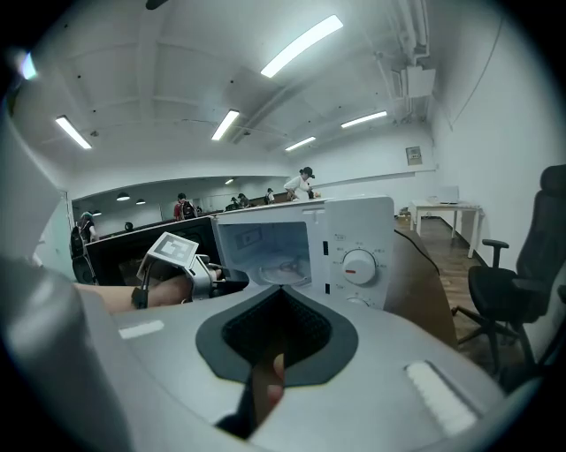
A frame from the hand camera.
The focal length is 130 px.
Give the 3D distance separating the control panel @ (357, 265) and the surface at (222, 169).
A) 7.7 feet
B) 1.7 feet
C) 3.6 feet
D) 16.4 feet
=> D)
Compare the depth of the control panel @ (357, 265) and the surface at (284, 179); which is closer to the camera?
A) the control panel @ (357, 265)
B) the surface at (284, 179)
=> A)
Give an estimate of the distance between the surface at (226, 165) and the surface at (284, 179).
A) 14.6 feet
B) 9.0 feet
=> B)
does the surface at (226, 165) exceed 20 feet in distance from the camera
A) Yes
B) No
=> B)
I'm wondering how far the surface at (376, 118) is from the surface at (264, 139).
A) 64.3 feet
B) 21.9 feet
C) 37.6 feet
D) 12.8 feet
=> D)
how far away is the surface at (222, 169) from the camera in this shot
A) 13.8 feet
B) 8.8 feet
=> A)
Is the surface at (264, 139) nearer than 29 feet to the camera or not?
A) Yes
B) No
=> A)
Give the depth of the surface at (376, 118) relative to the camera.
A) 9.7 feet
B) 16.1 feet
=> A)
